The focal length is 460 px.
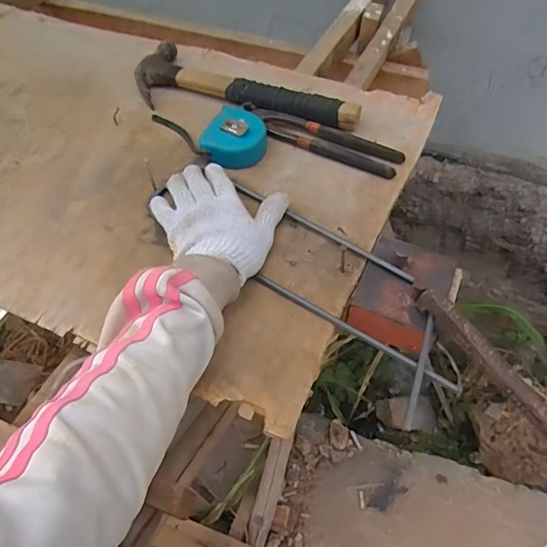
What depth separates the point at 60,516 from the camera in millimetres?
241

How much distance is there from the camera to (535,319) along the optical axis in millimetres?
1614

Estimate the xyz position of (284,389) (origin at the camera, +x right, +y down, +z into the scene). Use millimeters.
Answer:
(10, 109, 431)

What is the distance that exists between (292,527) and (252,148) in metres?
1.065

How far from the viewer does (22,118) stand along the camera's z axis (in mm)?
650

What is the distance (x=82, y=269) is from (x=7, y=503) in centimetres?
30.1

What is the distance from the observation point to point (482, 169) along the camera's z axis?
1370 millimetres

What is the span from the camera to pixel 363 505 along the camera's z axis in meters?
1.255

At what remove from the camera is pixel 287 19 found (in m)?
1.264

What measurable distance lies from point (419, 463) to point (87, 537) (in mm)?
1243

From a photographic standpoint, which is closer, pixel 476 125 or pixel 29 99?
pixel 29 99

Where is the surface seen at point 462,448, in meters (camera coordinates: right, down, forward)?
(0.715, 0.664, 1.750)

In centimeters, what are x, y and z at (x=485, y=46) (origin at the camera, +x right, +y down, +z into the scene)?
(51.3, -54.9, 112.0)

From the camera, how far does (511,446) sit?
160.9 centimetres

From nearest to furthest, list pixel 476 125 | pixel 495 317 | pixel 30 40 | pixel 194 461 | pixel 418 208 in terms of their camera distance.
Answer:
pixel 194 461 < pixel 30 40 < pixel 476 125 < pixel 418 208 < pixel 495 317

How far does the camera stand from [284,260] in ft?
1.684

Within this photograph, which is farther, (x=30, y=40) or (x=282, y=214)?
(x=30, y=40)

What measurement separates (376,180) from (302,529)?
3.414 feet

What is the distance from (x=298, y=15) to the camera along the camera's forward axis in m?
1.247

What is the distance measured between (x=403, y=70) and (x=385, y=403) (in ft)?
4.199

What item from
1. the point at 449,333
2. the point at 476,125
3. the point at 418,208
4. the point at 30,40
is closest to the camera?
the point at 449,333

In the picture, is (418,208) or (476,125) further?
(418,208)

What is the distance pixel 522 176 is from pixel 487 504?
92.3cm
